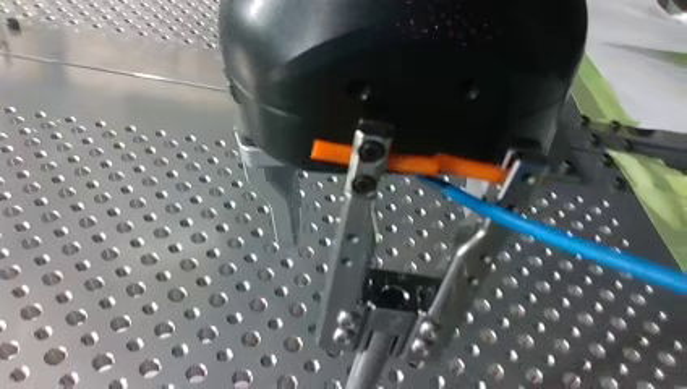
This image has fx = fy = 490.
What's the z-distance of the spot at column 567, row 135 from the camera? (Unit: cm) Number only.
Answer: 42.6
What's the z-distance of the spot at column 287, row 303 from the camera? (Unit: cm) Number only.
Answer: 25.2
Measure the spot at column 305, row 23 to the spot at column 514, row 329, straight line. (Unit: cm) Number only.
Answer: 23.2
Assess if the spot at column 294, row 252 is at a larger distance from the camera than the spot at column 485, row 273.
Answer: yes
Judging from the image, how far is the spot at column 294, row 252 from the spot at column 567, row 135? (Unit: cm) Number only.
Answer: 27.9
